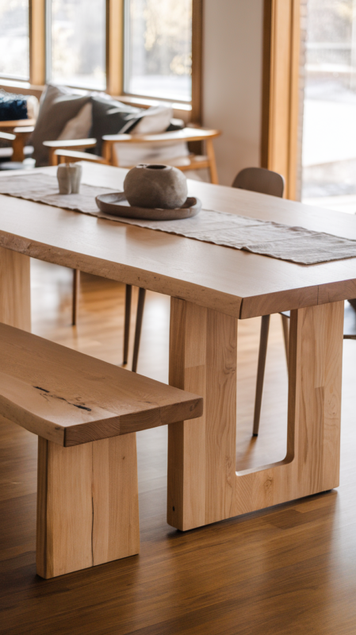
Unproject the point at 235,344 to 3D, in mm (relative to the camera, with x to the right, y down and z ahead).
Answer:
(143, 69, 2047)

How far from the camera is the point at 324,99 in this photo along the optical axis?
4.76 meters

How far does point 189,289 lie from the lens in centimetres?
179

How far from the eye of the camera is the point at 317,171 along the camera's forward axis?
4914 mm

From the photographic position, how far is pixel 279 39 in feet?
15.5

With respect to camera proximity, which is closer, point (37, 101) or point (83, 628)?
point (83, 628)

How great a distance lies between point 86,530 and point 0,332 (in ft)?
2.34

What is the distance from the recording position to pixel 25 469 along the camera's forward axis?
7.84 ft

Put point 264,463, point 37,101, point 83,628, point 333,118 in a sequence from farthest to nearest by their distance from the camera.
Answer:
point 37,101 → point 333,118 → point 264,463 → point 83,628

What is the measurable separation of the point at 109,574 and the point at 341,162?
3429mm

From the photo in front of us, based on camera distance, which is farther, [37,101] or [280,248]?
[37,101]

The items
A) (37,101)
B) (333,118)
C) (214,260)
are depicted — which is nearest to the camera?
(214,260)

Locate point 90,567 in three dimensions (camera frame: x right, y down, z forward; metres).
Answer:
(-0.20, 0.58, 1.89)

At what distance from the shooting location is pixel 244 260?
2008 mm

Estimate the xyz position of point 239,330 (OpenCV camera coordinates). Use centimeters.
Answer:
(29, 6, 383)

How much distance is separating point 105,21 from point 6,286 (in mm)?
3973

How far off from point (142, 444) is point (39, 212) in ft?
2.64

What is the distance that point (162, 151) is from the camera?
4953 millimetres

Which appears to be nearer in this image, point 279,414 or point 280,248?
point 280,248

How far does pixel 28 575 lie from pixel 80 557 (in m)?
0.12

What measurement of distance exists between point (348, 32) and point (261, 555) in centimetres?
342

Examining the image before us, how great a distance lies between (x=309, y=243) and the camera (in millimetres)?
2170

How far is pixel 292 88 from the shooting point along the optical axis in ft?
15.9
